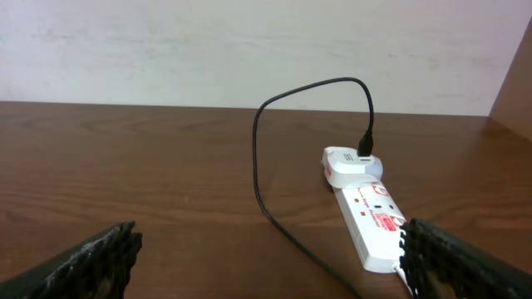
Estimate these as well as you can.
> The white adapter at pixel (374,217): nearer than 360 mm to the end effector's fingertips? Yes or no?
yes
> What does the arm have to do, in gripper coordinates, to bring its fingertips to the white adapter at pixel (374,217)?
121 mm to the right, 120 mm down, 166 mm forward
